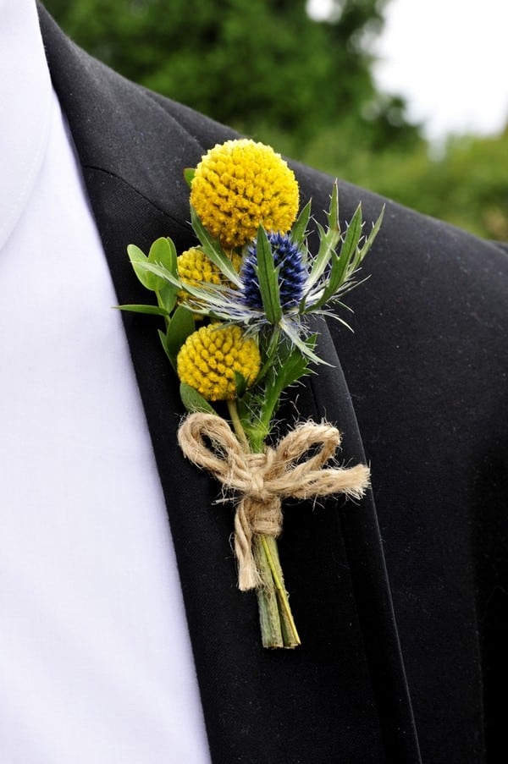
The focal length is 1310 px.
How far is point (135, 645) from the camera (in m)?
0.387
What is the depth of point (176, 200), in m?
0.421
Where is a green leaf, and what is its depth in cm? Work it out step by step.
Location: (267, 278)
Edges: (260, 226), (274, 324)
Size in pixels = √((274 - 260)² + (324 - 226)²) = 99 px
Real size ≈ 2.7 cm
Distance from the camera = focal length · real size / size in pixels = 1310 · 2.7 / 99 = 35.7 cm
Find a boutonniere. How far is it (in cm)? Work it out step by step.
Location: (253, 346)
Edges: (245, 139), (270, 646)
Size in pixels = √((270 - 245)² + (646 - 139)²) = 508 px
Real size ≈ 14.7 cm
Distance from the camera = focal length · real size / size in pixels = 1310 · 14.7 / 508 = 37.9 cm
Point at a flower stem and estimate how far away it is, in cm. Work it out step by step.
Location: (268, 569)
Edges: (234, 400), (282, 645)
Size in pixels = √((282 - 234)² + (645 - 400)²) = 250 px
Real size ≈ 7.3 cm
Distance from the camera = focal length · real size / size in pixels = 1310 · 7.3 / 250 = 38.3 cm
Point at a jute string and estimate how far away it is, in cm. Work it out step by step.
Location: (267, 476)
Edges: (186, 456), (366, 486)
Size in pixels = √((366 - 186)² + (486 - 456)²) = 182 px
Real size ≈ 5.3 cm
Distance from the camera = focal length · real size / size in pixels = 1310 · 5.3 / 182 = 38.1 cm
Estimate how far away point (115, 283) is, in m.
0.402
